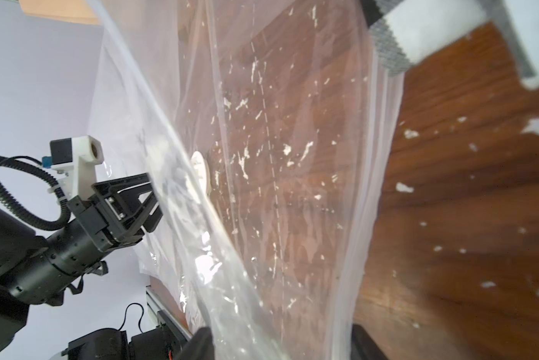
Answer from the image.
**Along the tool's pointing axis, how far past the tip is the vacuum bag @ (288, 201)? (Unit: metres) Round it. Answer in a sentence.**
Projected onto the approach axis, the distance from the fingertips to the vacuum bag @ (288, 201) comes to 0.09 metres.

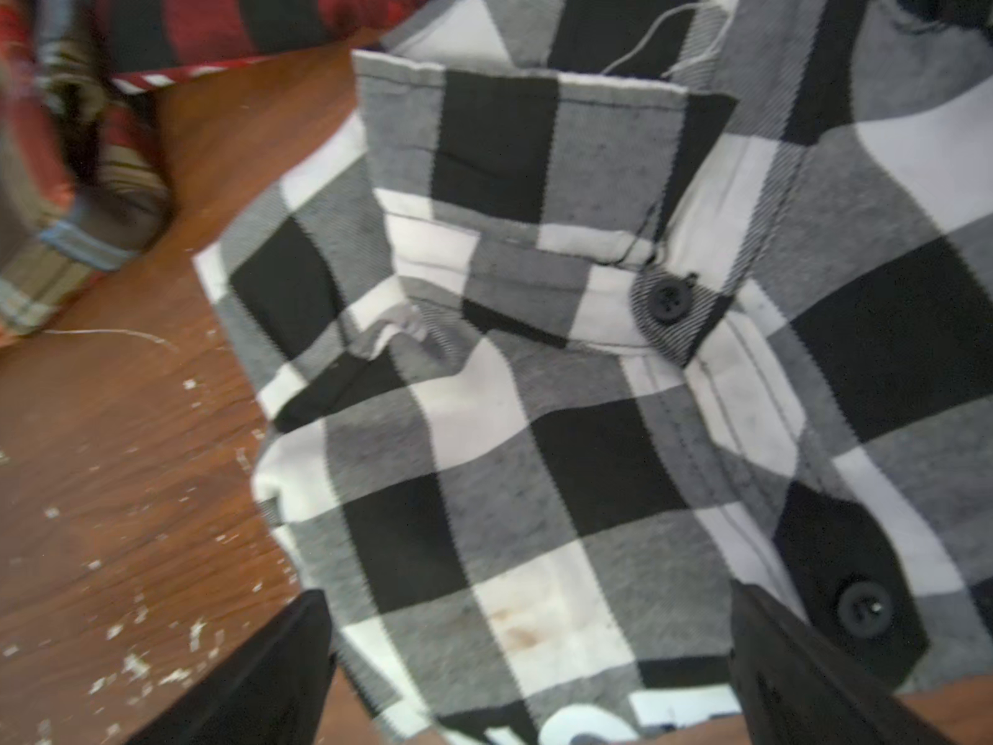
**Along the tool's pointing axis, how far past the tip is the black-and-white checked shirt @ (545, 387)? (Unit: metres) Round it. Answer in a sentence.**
Projected onto the approach axis, the distance from the fingertips to the black-and-white checked shirt @ (545, 387) comes to 0.08 metres.

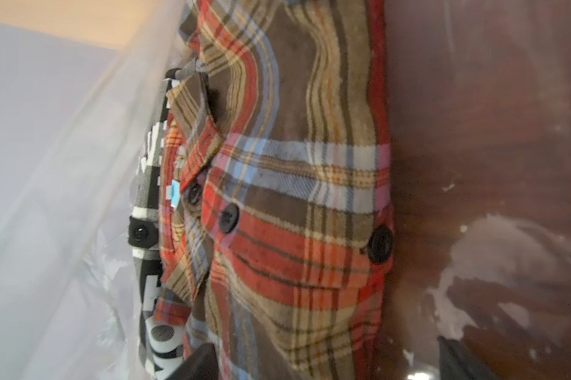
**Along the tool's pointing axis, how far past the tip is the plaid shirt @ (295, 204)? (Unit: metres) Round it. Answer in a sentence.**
Projected onto the approach axis, the distance from the fingertips to the plaid shirt @ (295, 204) comes to 0.02 metres.

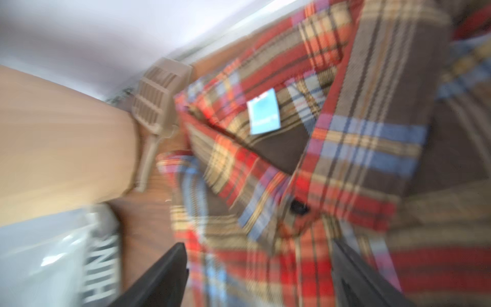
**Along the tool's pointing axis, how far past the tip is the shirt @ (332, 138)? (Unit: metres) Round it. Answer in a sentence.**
Projected onto the approach axis, the distance from the fingertips to the shirt @ (332, 138) comes to 0.04 metres.

